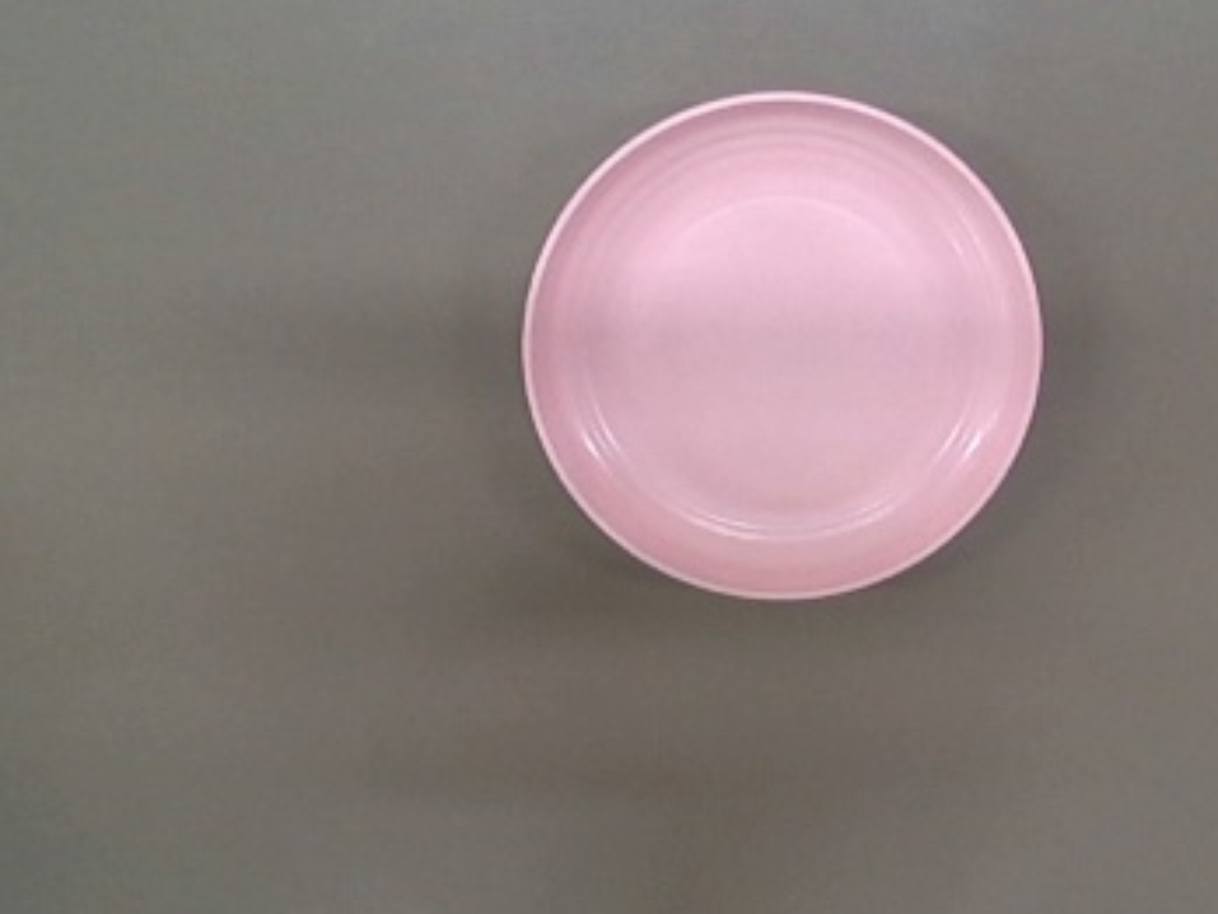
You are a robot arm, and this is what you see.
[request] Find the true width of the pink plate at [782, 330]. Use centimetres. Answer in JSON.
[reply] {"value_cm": 19.7}
